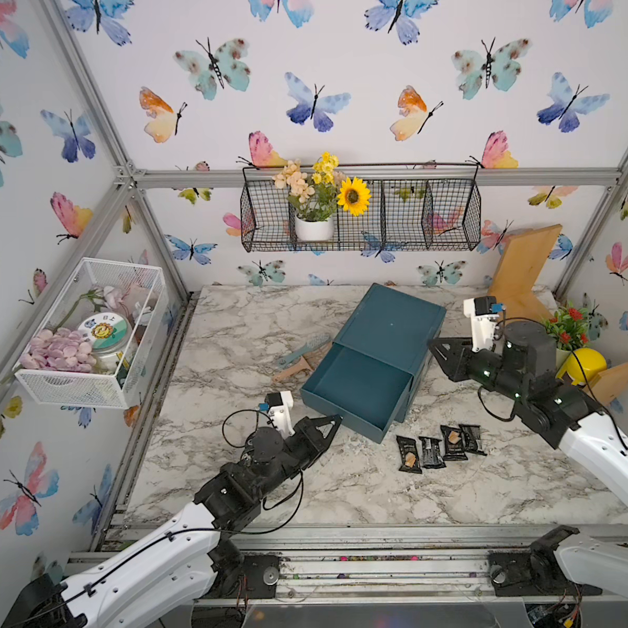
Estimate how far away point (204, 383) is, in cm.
103.0
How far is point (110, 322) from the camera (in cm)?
67.8
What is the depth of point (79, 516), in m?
0.807
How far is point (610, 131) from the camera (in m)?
0.901
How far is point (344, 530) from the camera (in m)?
0.830
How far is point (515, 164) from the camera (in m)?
0.955
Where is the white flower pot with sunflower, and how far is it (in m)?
(322, 189), 0.875 m
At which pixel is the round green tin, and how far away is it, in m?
(109, 332), 0.665 m
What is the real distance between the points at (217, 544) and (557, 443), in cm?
49.8
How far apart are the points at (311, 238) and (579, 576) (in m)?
0.834
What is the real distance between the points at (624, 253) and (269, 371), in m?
0.946
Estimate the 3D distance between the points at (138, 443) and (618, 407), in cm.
121.4
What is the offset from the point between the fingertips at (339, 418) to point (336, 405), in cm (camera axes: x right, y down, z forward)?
-0.5, -3.1, -2.7
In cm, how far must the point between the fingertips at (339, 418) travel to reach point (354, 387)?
7.5
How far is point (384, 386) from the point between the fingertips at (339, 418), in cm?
11.2
